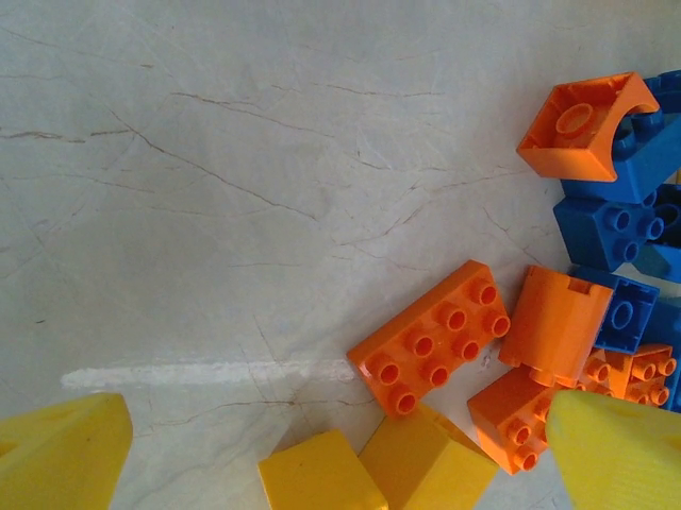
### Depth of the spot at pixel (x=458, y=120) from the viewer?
Approx. 0.15 m

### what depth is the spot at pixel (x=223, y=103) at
Approx. 0.12 m

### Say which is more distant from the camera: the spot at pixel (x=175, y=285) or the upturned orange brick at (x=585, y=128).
The upturned orange brick at (x=585, y=128)

